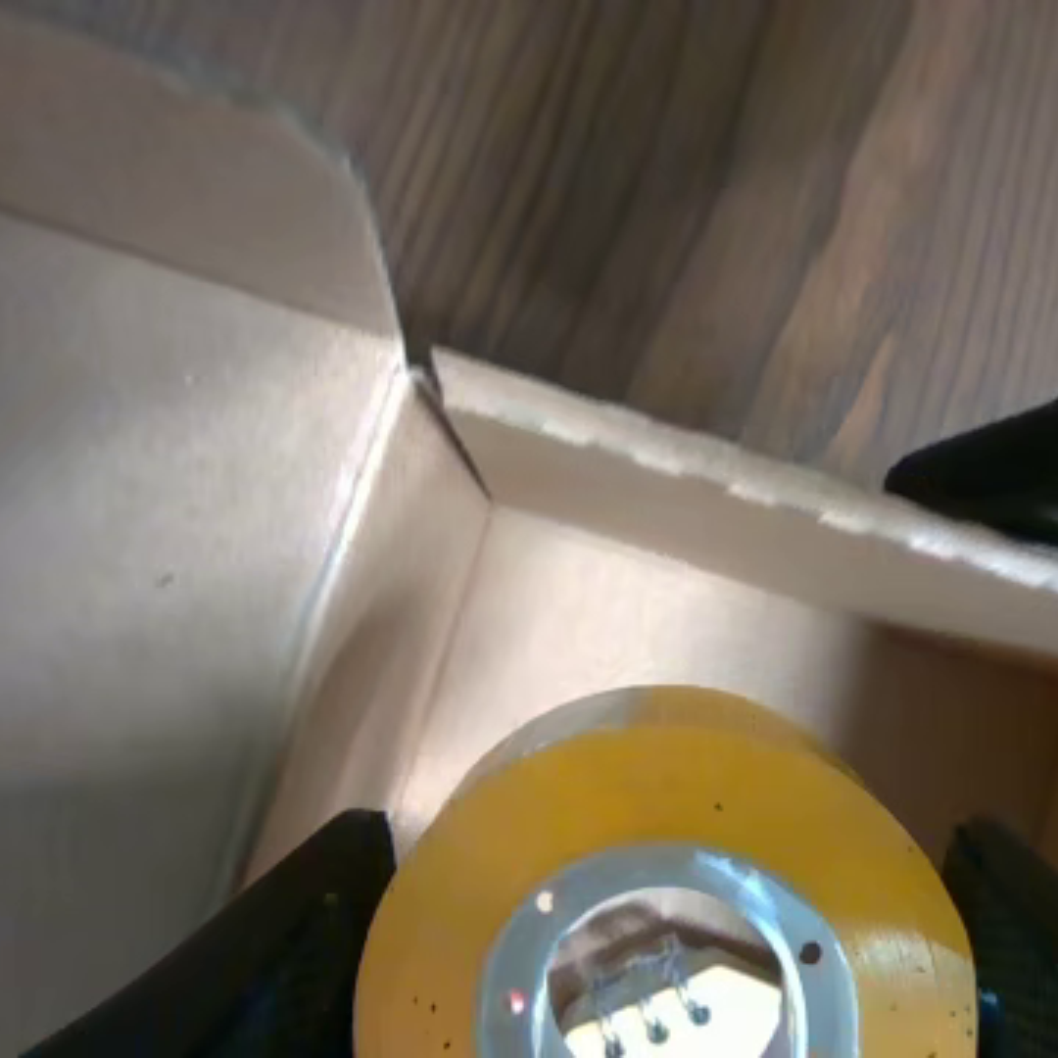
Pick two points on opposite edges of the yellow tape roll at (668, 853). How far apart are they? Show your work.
True size ≈ 4.2 cm
Opposite edges: (404, 871), (933, 871)
Size in the image = 933 − 404 = 529 px
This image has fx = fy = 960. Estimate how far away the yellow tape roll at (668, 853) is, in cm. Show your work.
Distance = focal length × true size ÷ size in the image = 960 × 4.2 ÷ 529 = 7.6 cm
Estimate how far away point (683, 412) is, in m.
0.203
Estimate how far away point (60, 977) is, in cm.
8.9
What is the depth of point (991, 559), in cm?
10.0
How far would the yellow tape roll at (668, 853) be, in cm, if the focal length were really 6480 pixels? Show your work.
Distance = focal length × true size ÷ size in the image = 6480 × 4.2 ÷ 529 = 51.4 cm
